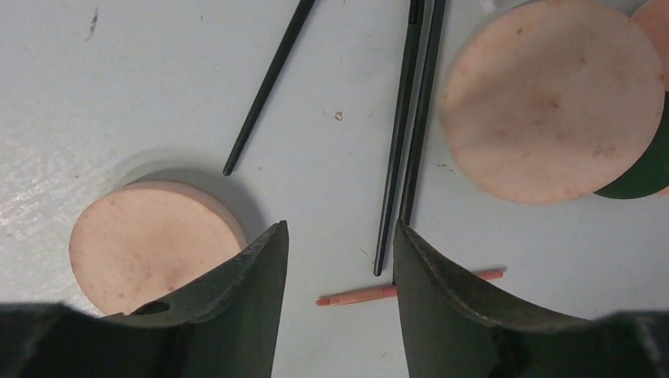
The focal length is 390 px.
Q1. What is the direct line distance between the point at (347,5) and the point at (125,167)? (Unit: metres) Answer in JSON.
A1. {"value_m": 0.132}

Q2. dist the point at (219,257) to the point at (532,4)? (Unit: metres) Answer in JSON.
A2. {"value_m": 0.181}

Q3. Say how far the point at (422,260) is from the point at (15,115). (Unit: metres) Answer in JSON.
A3. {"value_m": 0.202}

Q4. I'd like the distance from the camera to the point at (125,167). (Unit: metres) Answer in JSON.
A4. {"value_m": 0.195}

Q5. Estimate the distance between the camera and the point at (347,5). (Unit: metres) Answer in JSON.
A5. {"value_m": 0.169}

Q6. Is the camera closer to the point at (15,115) than to the point at (329,355)? Answer in JSON.
A6. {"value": true}

Q7. Estimate depth: the point at (219,257). (Unit: metres) Answer in JSON.
A7. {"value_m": 0.197}

Q8. Which object has the greater depth, the point at (422,260) or the point at (532,4)? Answer in JSON.
A8. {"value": "point at (532,4)"}

